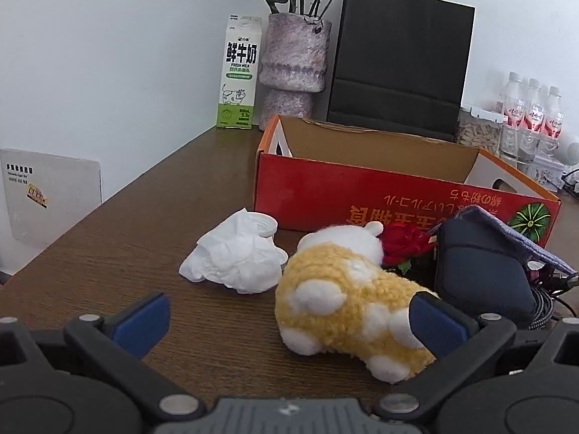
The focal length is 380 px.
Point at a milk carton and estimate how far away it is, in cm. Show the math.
Position in the image: (238, 72)
Edges: (221, 70), (257, 74)
Span in the image = sqrt((257 - 221)**2 + (74 - 70)**2) = 36 px
Real span ~ 7.1 cm
Depth = focal length * real span / span in the image = 380 * 7.1 / 36 = 74.9 cm
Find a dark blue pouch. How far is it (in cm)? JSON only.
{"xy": [480, 273], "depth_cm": 23.2}
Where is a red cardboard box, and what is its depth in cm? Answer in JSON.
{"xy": [394, 208], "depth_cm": 34.5}
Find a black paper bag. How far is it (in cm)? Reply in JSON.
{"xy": [402, 62], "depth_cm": 67.3}
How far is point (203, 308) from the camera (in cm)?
24.0
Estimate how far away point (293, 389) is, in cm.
18.6
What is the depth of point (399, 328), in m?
0.176
